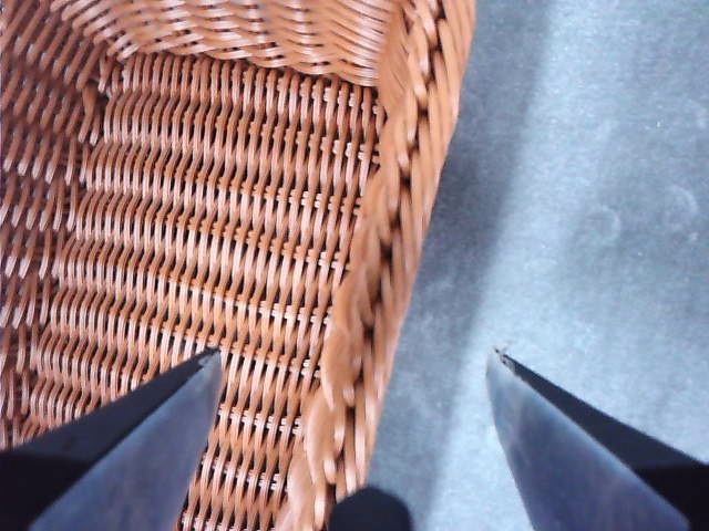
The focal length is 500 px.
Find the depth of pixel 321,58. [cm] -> 18.4
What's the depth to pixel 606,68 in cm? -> 17.6
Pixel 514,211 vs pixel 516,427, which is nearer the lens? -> pixel 516,427
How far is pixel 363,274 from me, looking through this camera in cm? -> 13.1
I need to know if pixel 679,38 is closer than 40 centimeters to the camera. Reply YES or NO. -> YES.
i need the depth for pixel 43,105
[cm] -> 20.1
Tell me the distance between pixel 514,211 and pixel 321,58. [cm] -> 9.1
